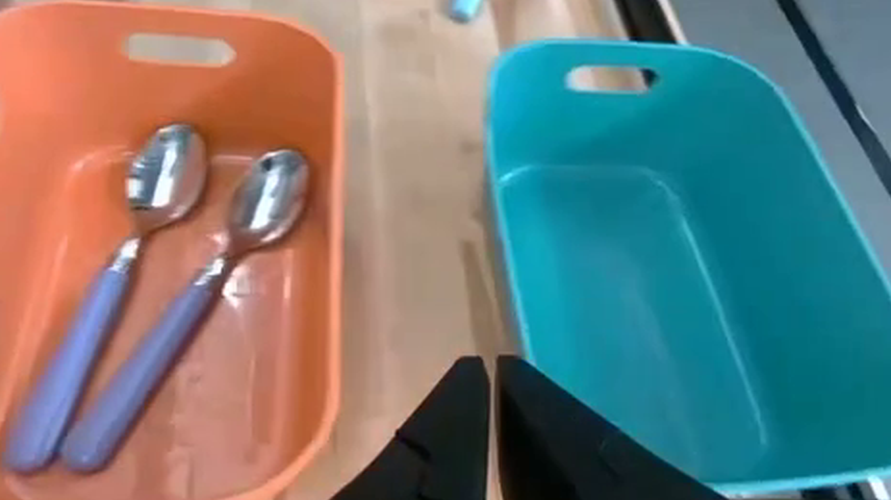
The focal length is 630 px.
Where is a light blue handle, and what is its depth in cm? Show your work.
Pixel: (47, 410)
Opposite edges: (20, 472), (109, 267)
Size in the image = sqrt((109 - 20)^2 + (472 - 267)^2) = 223 px
Physical size: about 8.7 cm
Distance = focal length * physical size / size in the image = 630 * 8.7 / 223 = 24.6 cm
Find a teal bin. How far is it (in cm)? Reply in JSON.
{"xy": [711, 316], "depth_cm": 31.7}
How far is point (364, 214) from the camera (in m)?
0.322
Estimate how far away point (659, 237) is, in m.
0.339
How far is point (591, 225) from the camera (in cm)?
33.6
